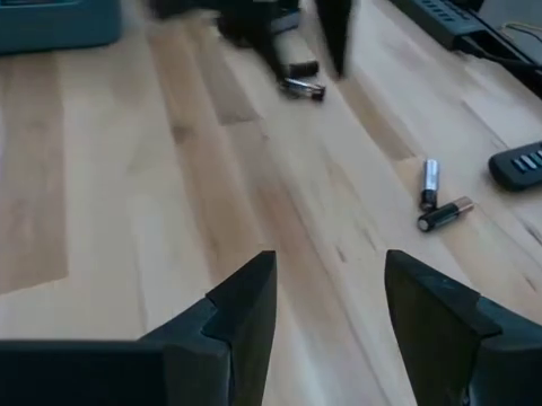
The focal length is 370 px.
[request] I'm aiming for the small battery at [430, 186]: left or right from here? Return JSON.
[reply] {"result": "right"}
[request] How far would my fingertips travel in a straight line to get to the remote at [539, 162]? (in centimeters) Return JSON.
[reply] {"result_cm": 29.8}
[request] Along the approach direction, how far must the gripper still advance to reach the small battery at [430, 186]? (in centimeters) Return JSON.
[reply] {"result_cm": 19.4}
